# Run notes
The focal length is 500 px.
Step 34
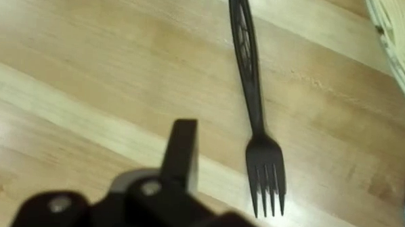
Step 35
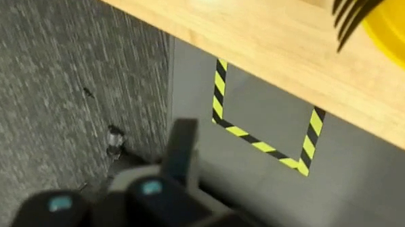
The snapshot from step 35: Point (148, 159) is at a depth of 285 cm.
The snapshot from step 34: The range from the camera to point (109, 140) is 37 cm.
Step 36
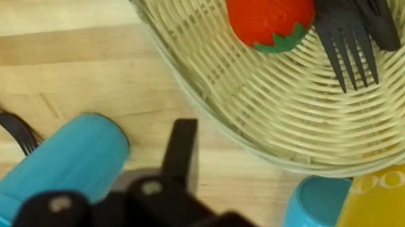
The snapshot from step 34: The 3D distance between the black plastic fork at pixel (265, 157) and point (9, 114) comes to 19 cm.
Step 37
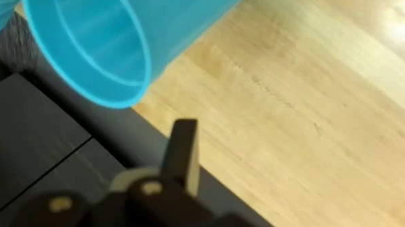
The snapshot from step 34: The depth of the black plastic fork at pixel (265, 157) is 34 cm.
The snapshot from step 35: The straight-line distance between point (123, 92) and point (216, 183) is 68 cm.
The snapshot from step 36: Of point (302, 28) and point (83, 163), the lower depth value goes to point (302, 28).
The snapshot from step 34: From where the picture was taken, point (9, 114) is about 38 cm away.
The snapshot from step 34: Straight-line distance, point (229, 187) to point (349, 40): 13 cm.
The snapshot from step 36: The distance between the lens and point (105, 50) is 35 cm.
